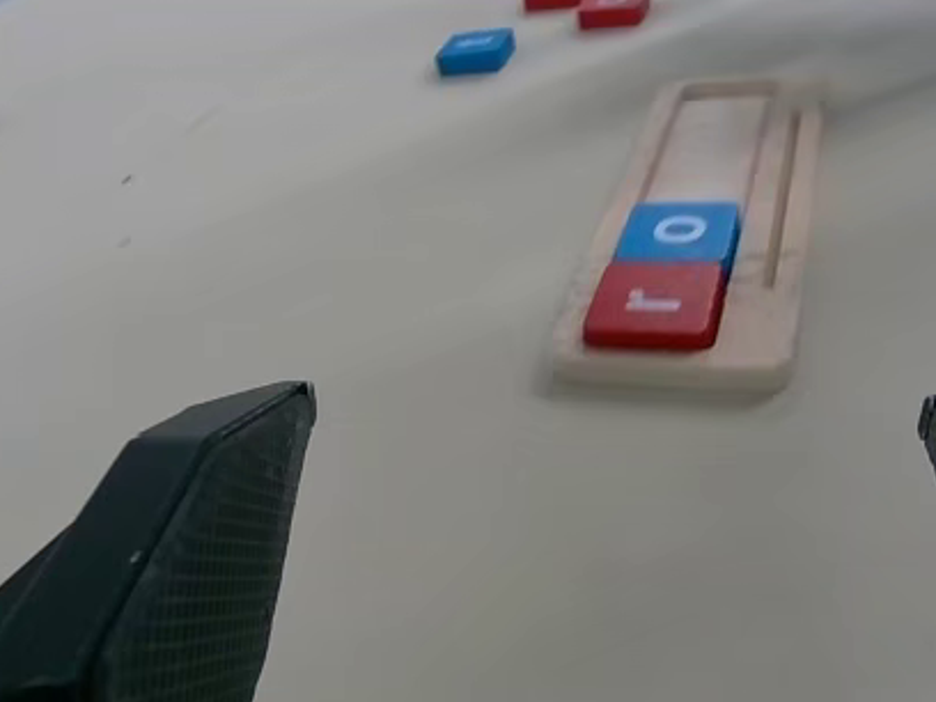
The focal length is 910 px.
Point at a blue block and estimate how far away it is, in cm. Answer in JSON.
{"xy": [485, 49], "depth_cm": 41.9}
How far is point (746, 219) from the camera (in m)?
0.278
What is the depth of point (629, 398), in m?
0.233
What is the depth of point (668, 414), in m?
0.225
